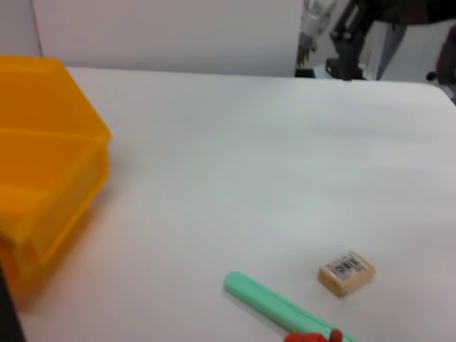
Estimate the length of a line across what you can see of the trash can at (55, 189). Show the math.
Physical span ≈ 15.7 cm
Opposite edges: (55, 60), (55, 270)
Span in pixels = 270 - 60 = 210 px
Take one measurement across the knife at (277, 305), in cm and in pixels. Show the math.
Physical span ≈ 1.6 cm
Opposite edges: (270, 319), (283, 297)
Span in pixels = √((283 - 270)² + (319 - 297)²) = 26 px
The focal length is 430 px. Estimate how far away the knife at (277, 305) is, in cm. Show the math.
Distance = focal length · physical span / span in pixels = 430 · 1.6 / 26 = 26.5 cm
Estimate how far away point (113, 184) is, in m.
0.409
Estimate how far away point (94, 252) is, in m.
0.330
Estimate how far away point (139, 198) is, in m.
0.391
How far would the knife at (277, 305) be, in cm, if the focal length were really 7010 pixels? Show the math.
Distance = focal length · physical span / span in pixels = 7010 · 1.6 / 26 = 431.4 cm
